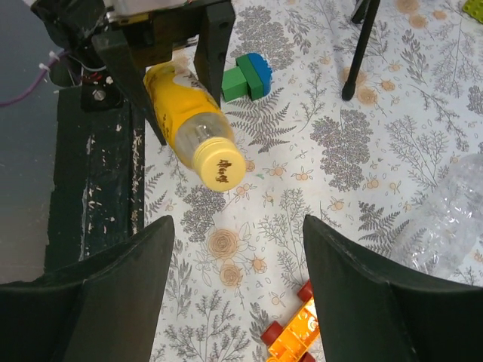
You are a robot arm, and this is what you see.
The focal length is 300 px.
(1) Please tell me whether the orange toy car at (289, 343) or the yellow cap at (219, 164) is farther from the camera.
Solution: orange toy car
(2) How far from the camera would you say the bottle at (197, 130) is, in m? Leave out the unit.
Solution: 0.198
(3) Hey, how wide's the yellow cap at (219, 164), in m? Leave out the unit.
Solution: 0.028
